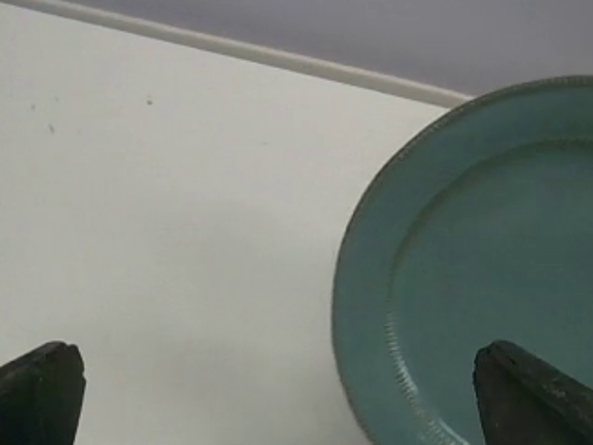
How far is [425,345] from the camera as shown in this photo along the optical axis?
13.28 inches

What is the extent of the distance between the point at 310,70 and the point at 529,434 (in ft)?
2.02

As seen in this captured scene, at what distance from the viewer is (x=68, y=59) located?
60.5cm

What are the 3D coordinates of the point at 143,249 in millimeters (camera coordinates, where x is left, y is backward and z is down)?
(107, -504, 20)

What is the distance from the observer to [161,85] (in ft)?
2.02

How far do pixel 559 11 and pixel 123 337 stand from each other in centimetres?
49.5

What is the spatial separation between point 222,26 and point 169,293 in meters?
0.31

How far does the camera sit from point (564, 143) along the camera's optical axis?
31.5 cm

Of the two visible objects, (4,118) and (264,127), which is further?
(264,127)

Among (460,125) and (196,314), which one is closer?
(460,125)

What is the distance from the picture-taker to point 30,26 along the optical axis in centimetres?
61.9

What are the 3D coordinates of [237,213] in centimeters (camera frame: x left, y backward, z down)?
(4.5, -54.8, -0.6)

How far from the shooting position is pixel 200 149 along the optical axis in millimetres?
580

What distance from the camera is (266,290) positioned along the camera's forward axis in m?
0.51

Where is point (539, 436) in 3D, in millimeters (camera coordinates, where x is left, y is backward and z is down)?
(-38, -110, 34)

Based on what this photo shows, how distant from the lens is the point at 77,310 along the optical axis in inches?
18.07

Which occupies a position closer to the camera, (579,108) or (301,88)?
(579,108)

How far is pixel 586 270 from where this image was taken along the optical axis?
32.0cm

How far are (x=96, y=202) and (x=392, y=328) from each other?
0.27 metres

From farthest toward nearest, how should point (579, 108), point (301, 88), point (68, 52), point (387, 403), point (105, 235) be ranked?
point (301, 88) → point (68, 52) → point (105, 235) → point (387, 403) → point (579, 108)

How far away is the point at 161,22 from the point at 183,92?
0.349ft

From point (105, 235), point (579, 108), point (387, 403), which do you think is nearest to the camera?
point (579, 108)

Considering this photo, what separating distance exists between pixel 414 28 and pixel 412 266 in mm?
410
